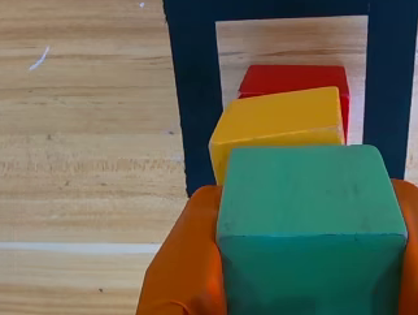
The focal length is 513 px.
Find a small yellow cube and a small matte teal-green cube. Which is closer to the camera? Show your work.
Small yellow cube: at (277, 127), depth ~ 14.8 cm
Small matte teal-green cube: at (309, 234), depth ~ 11.0 cm
Compare the depths: 11.0 < 14.8
Closer to the camera: small matte teal-green cube
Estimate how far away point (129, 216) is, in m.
0.255
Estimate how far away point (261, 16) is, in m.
0.208
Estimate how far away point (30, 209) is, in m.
0.257
